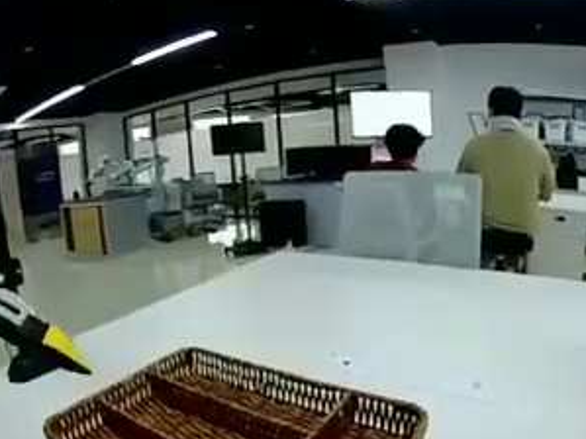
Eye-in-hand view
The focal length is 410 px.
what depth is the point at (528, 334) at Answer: The point at (528, 334) sits about 63.8 centimetres away.
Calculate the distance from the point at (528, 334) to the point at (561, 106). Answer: Roughly 501.3 centimetres.
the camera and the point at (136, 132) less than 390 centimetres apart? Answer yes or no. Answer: No
